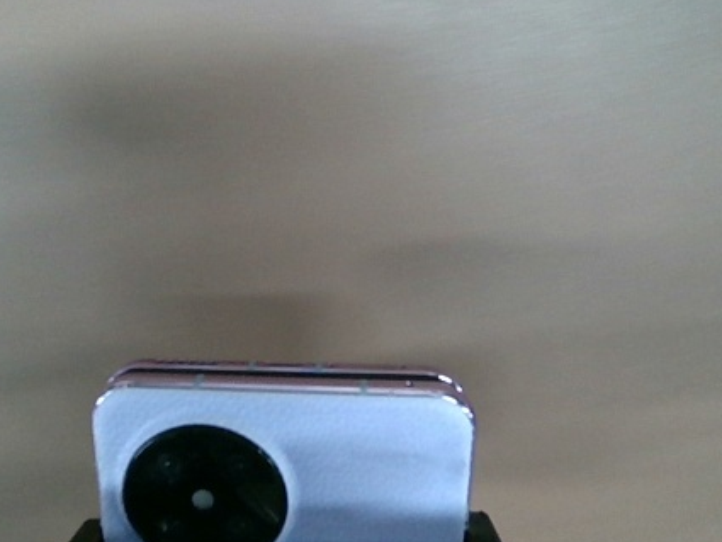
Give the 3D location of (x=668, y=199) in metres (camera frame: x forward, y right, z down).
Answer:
(0.199, 0.091, -0.021)

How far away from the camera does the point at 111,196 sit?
0.196 m

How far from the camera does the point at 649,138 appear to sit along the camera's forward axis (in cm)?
19.4

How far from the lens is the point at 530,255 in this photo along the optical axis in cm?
20.4

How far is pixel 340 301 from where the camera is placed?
8.15 inches

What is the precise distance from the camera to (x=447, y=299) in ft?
0.680

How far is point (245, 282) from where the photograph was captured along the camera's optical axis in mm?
204

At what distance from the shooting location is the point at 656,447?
224 millimetres

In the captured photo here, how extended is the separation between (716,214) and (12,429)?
0.780 ft

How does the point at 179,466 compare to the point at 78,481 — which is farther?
the point at 78,481

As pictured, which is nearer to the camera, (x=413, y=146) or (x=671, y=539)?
(x=413, y=146)

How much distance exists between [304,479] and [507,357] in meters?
0.108

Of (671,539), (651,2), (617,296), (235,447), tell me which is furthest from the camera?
(671,539)

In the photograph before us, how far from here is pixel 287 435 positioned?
12.1cm

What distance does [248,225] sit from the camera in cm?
19.9

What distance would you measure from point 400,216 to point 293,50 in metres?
0.057

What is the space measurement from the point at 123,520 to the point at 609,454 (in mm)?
166

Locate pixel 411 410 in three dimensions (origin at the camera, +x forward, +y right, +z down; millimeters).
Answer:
(121, 9, 26)

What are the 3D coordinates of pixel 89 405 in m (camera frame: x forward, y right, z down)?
(0.217, -0.092, 0.045)

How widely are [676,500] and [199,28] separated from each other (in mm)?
219

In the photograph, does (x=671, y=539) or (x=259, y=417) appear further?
(x=671, y=539)

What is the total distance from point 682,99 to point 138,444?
0.559ft

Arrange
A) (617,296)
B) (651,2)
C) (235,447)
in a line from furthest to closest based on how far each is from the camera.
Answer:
(617,296)
(651,2)
(235,447)
